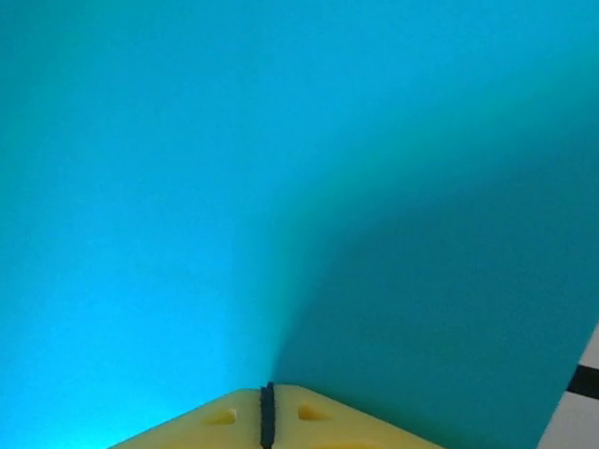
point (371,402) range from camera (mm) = 87
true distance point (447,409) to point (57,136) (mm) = 90
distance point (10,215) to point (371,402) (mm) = 87
